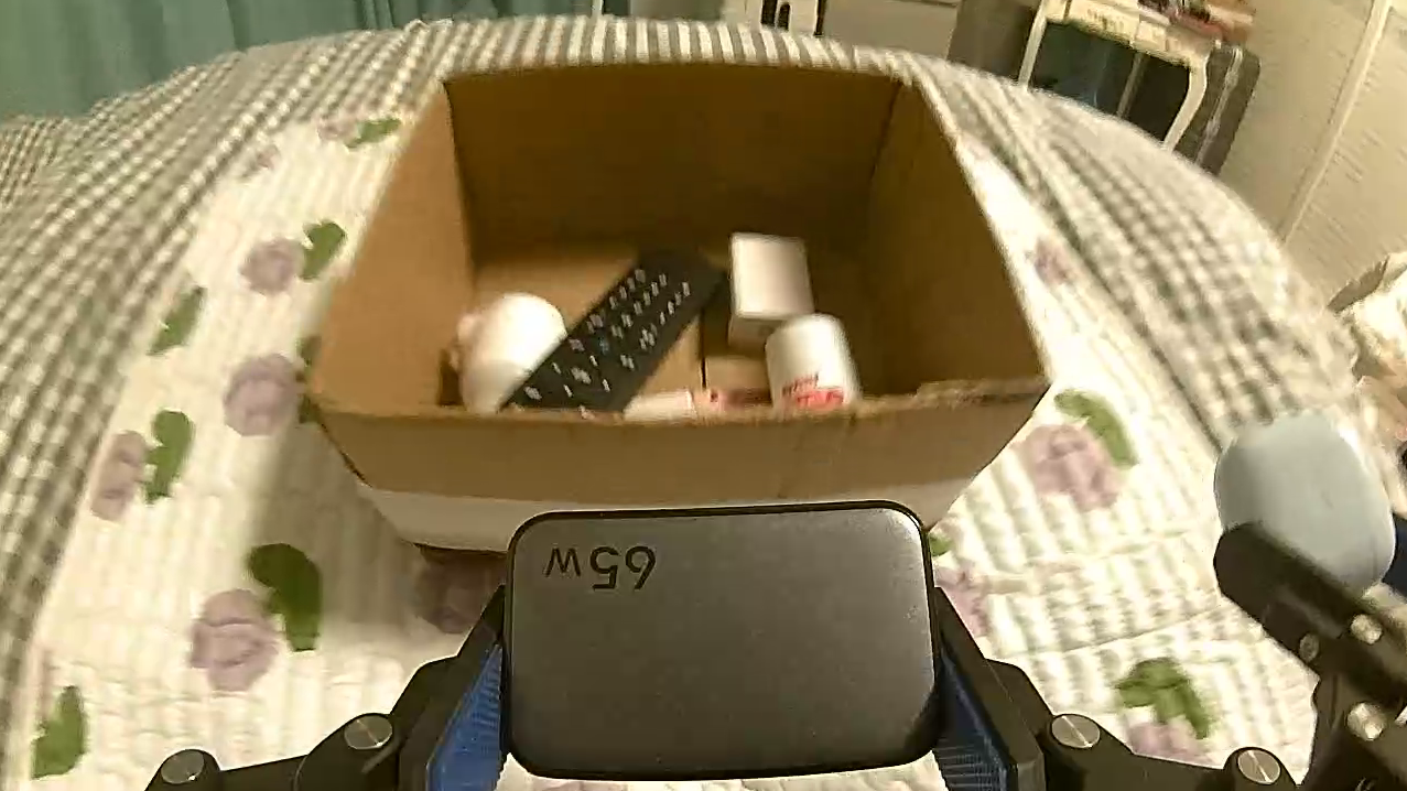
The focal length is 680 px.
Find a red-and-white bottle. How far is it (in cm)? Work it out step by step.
Pixel: (812, 360)
Endpoints: (767, 372), (850, 356)
Apparent size = sqrt((850 - 767)**2 + (372 - 356)**2) = 85 px
True size ~ 3.4 cm
Distance = focal length * true size / apparent size = 680 * 3.4 / 85 = 27.2 cm
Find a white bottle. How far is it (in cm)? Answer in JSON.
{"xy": [509, 355], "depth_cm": 25.8}
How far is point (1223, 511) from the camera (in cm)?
12.9
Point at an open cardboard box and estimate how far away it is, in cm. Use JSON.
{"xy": [680, 443], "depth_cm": 17.7}
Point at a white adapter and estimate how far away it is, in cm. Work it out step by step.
Pixel: (770, 274)
Endpoints: (731, 292), (811, 292)
Apparent size = 811 - 731 = 80 px
True size ~ 3.8 cm
Distance = focal length * true size / apparent size = 680 * 3.8 / 80 = 32.3 cm
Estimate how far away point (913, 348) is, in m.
0.285
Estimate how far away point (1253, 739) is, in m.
0.191
